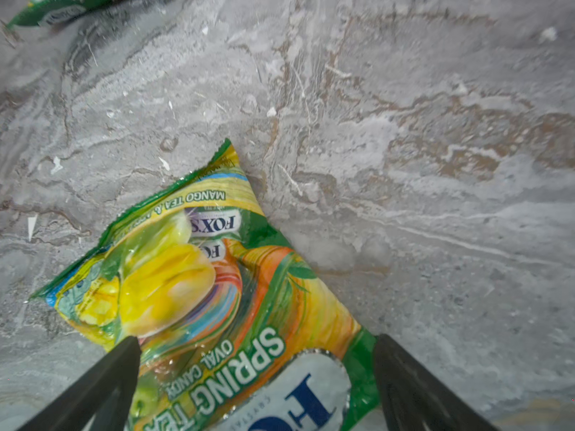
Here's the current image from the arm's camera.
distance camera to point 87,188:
0.163 meters
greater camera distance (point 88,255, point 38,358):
point 38,358
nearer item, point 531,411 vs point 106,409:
point 106,409
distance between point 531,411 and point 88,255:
0.216 meters
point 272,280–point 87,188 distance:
0.160 meters
